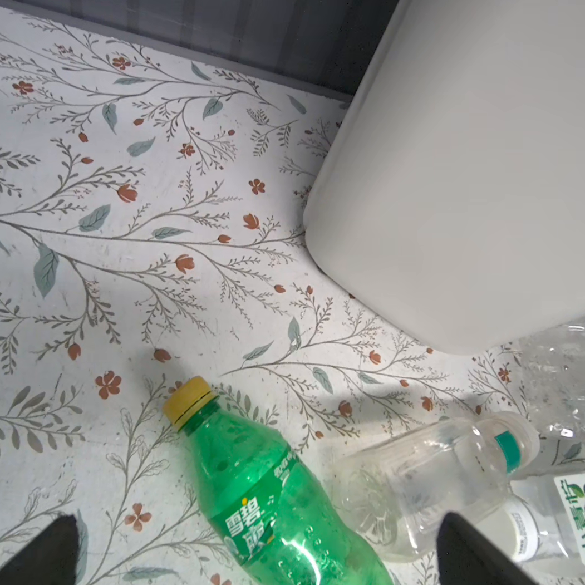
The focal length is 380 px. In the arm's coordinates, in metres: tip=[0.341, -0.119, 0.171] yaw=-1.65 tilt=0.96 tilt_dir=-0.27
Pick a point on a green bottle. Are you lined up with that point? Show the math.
Green bottle: at (276, 520)
Where the gripper would land if lowered vertically: (184, 531)
Offset right in the picture ~ 0.040 m
Offset up in the picture ~ 0.005 m
Picture right, in the arm's axes = (cos(yaw), sin(yaw)) = (cos(-1.65), sin(-1.65)) = (-0.079, -0.997)
Picture up, in the arm's axes = (-sin(yaw), cos(yaw)) = (0.997, -0.079)
Move = offset right * picture right + offset up * picture up = 0.040 * (-0.079, -0.997) + 0.005 * (0.997, -0.079) = (0.002, -0.040) m
New position = tip + move = (0.341, -0.119) + (0.002, -0.040) = (0.343, -0.159) m
Distance to move = sqrt(0.002**2 + (-0.040)**2) = 0.040 m
Lined up (within 0.02 m)? 0.040 >= 0.02, so no
